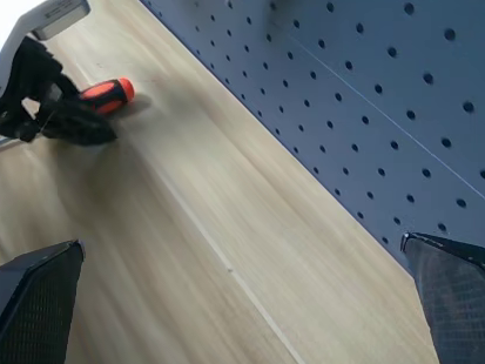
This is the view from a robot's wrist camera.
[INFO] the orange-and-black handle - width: 2.5 cm
